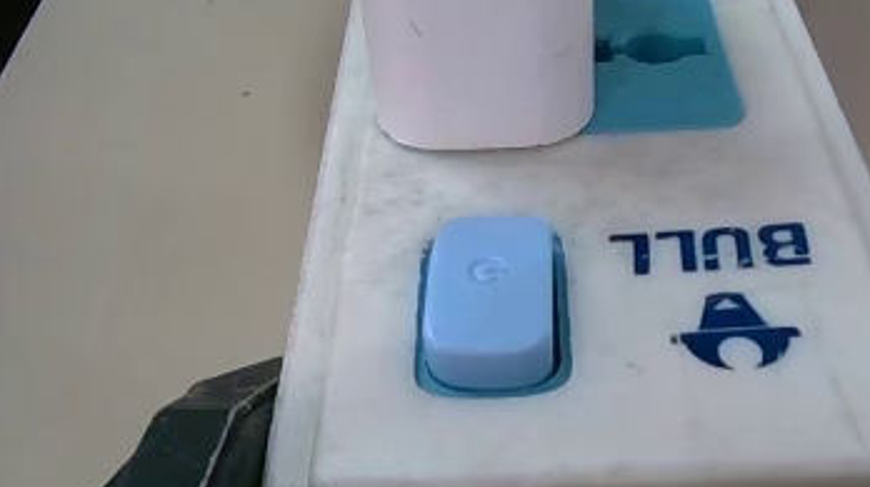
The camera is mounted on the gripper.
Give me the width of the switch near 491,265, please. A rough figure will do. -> Approximately 1 cm.
